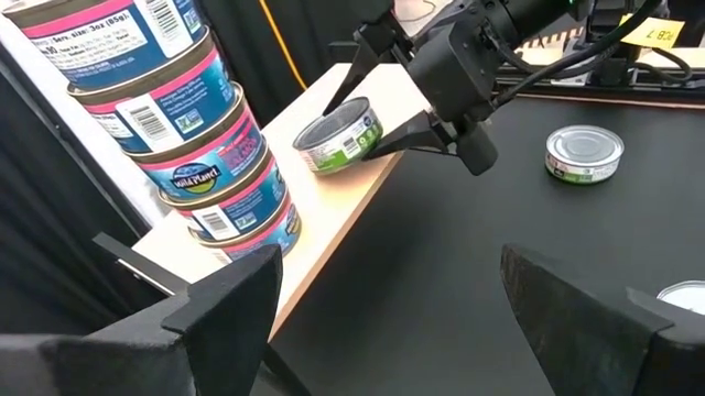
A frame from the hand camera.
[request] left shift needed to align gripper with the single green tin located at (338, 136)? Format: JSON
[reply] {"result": true}
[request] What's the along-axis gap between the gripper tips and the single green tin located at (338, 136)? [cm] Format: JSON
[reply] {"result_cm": 21.7}
